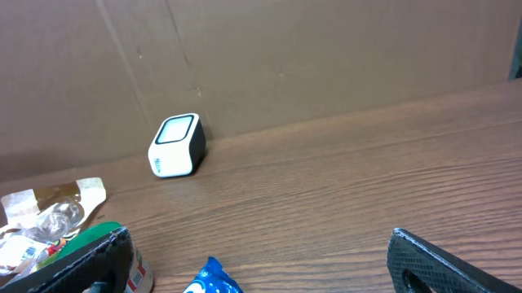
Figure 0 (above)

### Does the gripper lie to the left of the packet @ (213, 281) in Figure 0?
No.

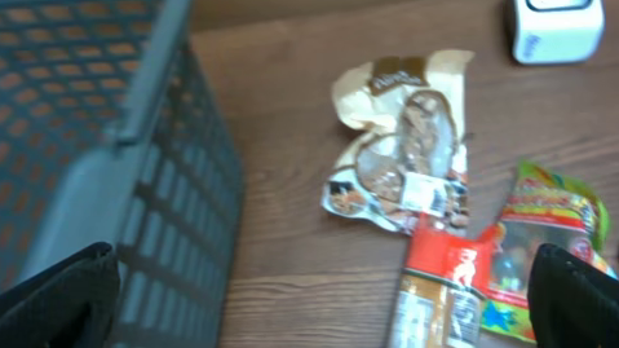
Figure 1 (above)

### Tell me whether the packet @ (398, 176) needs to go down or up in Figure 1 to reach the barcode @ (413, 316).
Down.

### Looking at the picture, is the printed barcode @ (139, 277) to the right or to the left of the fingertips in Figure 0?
Left.

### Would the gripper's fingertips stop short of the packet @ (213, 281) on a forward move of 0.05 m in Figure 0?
Yes.

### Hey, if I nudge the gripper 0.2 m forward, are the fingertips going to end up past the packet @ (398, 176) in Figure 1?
No.

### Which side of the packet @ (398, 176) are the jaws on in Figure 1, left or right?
Left.

